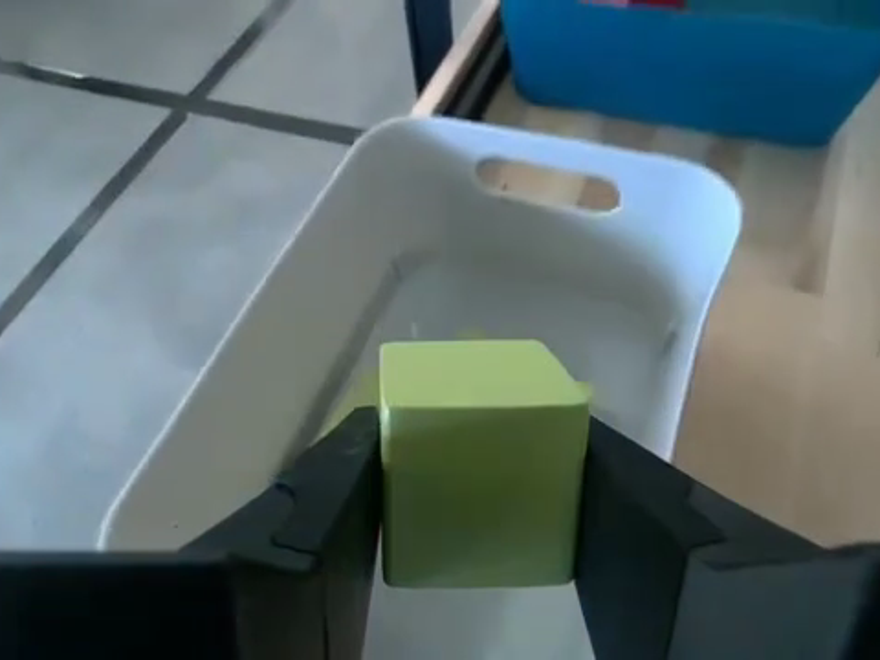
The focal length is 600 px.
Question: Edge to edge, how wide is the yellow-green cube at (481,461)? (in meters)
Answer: It's about 0.029 m across.

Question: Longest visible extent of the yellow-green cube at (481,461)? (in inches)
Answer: It's about 1.7 in long.

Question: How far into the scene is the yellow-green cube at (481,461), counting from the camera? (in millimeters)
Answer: About 85 mm from the camera.

